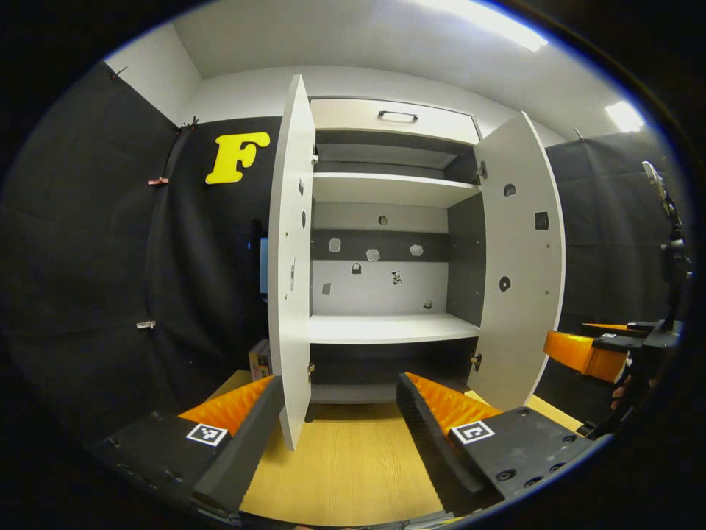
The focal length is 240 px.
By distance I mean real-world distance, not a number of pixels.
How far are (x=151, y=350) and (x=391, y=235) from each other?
3.398ft

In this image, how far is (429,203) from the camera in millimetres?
669

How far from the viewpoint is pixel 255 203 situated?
0.716m

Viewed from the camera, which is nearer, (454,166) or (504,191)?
(504,191)

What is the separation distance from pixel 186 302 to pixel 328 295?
0.519 m

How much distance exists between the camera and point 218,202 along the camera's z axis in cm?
69.0

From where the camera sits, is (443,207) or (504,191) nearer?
(504,191)

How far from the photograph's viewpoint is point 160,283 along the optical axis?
2.114ft

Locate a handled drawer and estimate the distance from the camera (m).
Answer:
(398, 117), 0.489 m

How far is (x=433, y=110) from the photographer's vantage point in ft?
1.637

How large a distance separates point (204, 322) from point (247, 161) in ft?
2.189

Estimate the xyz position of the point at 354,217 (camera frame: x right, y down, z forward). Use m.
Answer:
(0.007, -0.163, 0.697)

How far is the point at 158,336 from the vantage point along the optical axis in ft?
2.086

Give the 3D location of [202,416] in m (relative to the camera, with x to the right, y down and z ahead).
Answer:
(-0.069, 0.080, 0.071)

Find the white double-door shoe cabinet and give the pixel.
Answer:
[387,328]

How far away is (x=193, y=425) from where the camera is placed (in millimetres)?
56

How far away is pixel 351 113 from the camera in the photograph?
0.481 metres

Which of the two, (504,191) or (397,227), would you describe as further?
(397,227)

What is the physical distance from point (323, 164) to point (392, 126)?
10.57 inches
